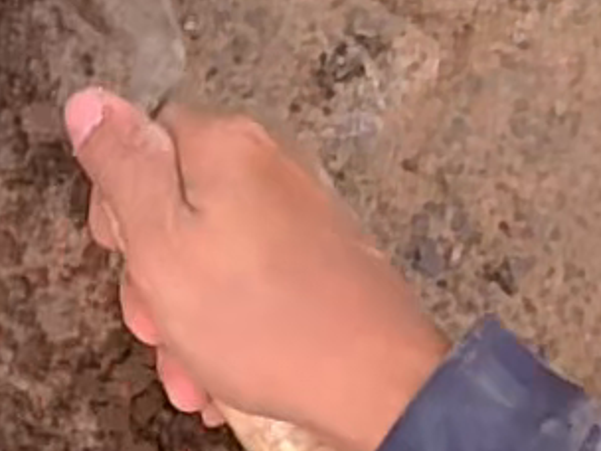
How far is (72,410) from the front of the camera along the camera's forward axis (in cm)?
46.4

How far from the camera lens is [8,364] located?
46.0cm

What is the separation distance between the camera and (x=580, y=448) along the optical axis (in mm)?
291

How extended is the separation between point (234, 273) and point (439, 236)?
0.554 feet

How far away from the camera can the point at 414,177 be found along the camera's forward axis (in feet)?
1.493

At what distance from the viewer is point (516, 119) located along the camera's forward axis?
0.453 m

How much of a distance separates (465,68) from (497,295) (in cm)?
8.7

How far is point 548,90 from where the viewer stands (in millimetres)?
452

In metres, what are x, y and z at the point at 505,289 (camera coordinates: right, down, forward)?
(0.078, 0.024, 0.461)

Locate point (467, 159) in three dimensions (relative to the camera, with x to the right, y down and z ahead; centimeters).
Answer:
(6.3, -2.5, 45.4)

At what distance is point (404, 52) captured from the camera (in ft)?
1.464

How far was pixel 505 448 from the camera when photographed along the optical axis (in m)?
0.289

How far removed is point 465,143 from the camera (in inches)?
17.84

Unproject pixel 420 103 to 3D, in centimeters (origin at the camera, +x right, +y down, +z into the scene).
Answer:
(4.5, -4.6, 45.2)
